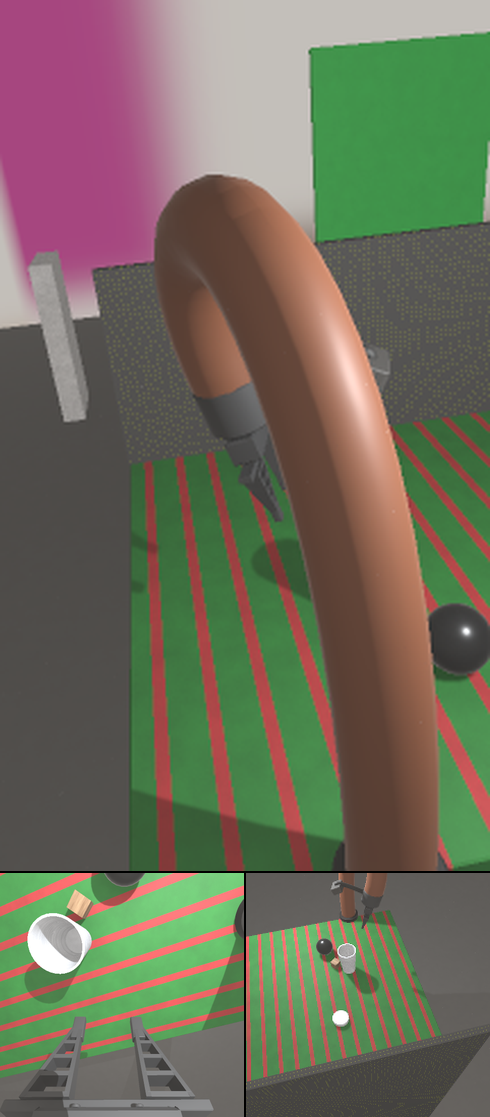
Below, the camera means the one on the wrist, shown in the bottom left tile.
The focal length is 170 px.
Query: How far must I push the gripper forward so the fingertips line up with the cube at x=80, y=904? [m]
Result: 0.191 meters
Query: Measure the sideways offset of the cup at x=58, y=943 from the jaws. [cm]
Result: Left: 8.6 centimeters
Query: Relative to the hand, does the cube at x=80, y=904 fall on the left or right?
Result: Left
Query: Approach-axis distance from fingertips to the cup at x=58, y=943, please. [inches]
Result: 6.6 inches
